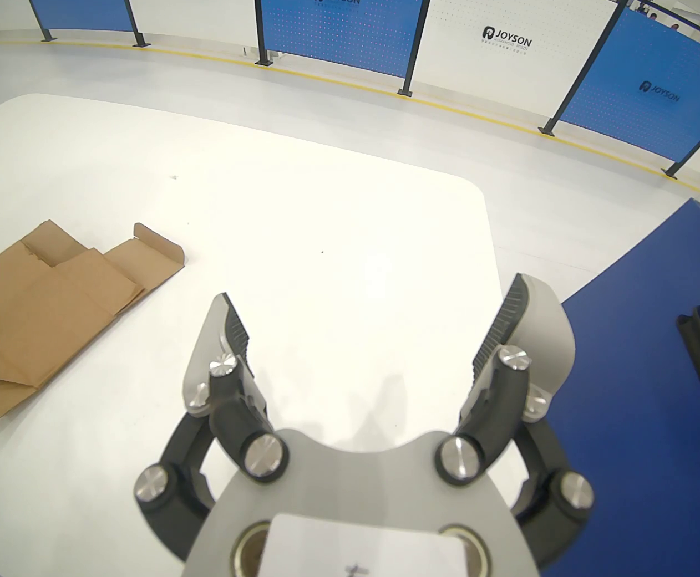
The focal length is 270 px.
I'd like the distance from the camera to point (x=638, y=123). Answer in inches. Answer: roughly 83.8 inches
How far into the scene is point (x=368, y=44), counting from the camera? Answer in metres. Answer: roughly 2.325 metres
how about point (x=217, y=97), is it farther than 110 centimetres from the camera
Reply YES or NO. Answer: YES
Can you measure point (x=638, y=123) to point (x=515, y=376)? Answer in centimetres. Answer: roughly 372.0 centimetres
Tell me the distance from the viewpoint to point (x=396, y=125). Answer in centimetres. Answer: roughly 215.5 centimetres
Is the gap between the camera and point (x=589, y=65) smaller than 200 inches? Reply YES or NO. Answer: YES
